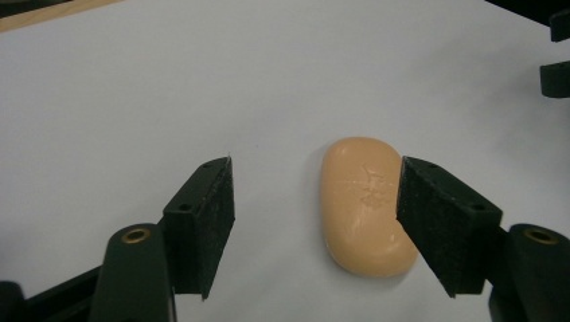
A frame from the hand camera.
Along the viewing direction, how far away is point (84, 101)?
Options: 0.388 m | 0.235 m
Answer: 0.235 m
Point (133, 30) is how far from the camera?
Options: 0.297 m | 0.616 m
Answer: 0.297 m
Estimate depth: point (535, 255).
Options: 0.039 m | 0.059 m | 0.088 m
Answer: 0.059 m
Is point (270, 232) further back in the scene than point (209, 113)?
Options: No | Yes
Answer: No
Point (537, 167) vs point (58, 209), which is nearer the lens?
Options: point (58, 209) | point (537, 167)
Answer: point (58, 209)
